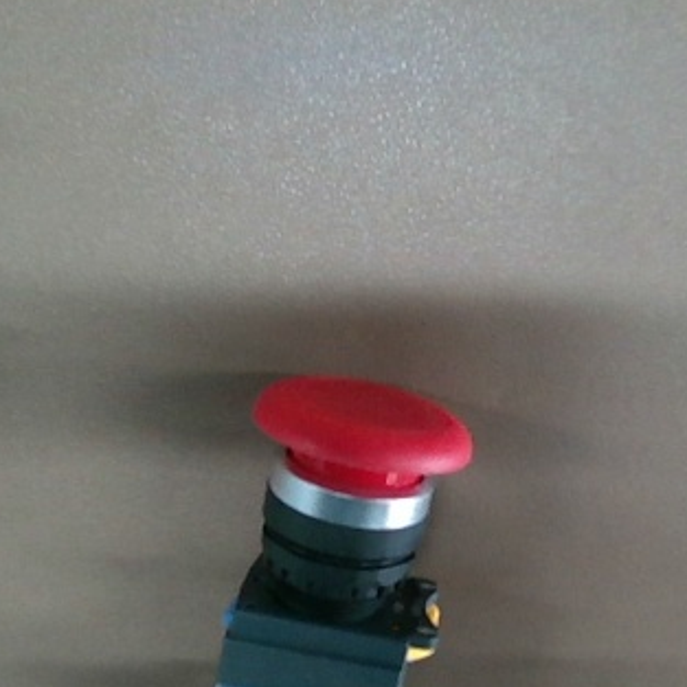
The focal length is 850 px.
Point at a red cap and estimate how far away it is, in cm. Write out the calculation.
Location: (356, 435)
Opposite edges: (253, 414), (467, 461)
Span in the image = sqrt((467 - 253)**2 + (461 - 414)**2) = 219 px
True span ~ 3.7 cm
Distance = focal length * true span / span in the image = 850 * 3.7 / 219 = 14.4 cm
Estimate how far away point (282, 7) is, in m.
0.15
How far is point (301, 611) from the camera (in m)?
0.15
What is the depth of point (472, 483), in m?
0.17
